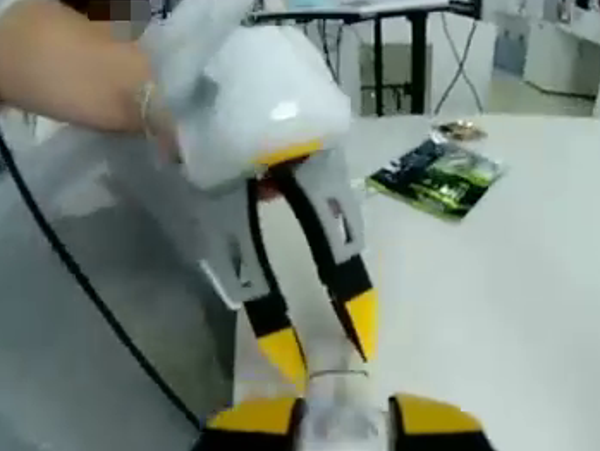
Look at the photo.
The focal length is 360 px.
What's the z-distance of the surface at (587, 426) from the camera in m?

0.14 meters

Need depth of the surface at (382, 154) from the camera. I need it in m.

0.44 meters

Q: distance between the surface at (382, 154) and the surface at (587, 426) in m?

0.37 meters

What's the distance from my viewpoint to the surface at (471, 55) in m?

1.74 meters

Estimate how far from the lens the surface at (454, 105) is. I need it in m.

1.93 meters

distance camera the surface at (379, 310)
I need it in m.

0.25 meters

